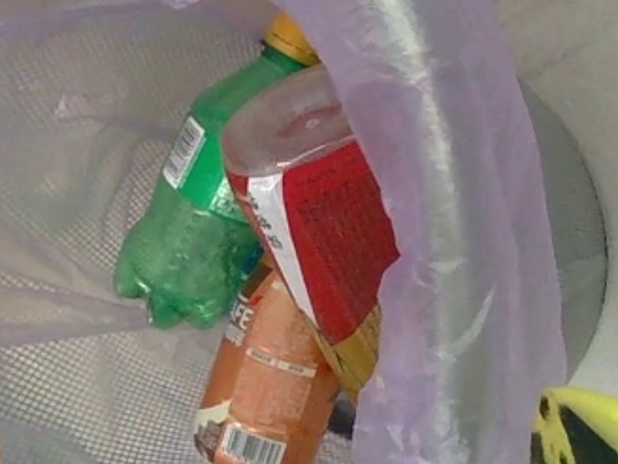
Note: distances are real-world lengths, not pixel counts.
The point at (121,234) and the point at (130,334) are two inches apart.
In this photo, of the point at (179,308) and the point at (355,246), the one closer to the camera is the point at (355,246).
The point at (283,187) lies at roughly nine inches from the camera.
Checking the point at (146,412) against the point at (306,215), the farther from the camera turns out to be the point at (146,412).
